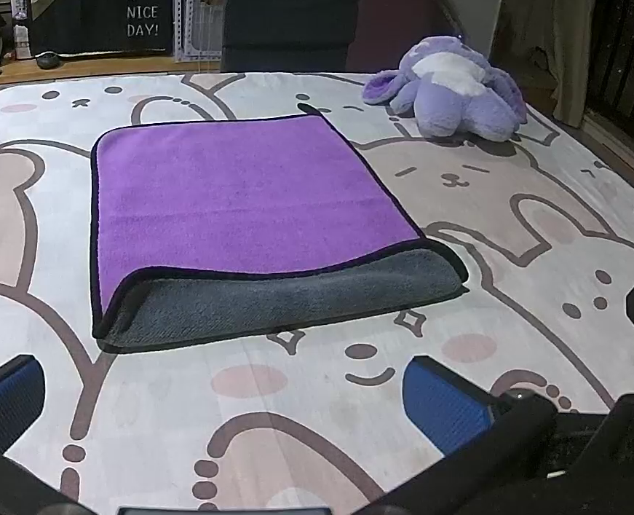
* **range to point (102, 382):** 323 mm
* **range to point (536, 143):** 730 mm
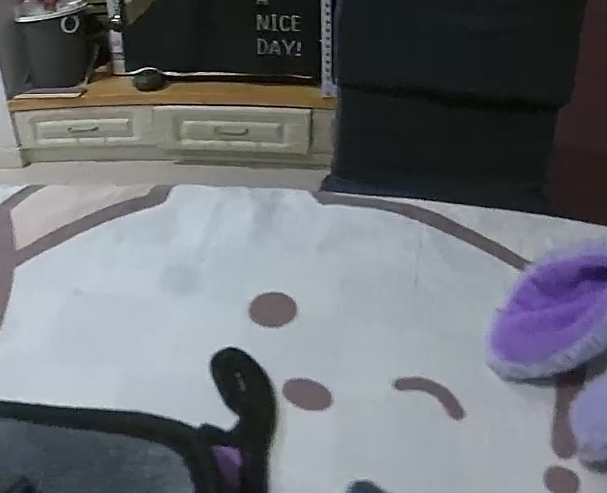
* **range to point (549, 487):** 175 mm
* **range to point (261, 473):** 172 mm
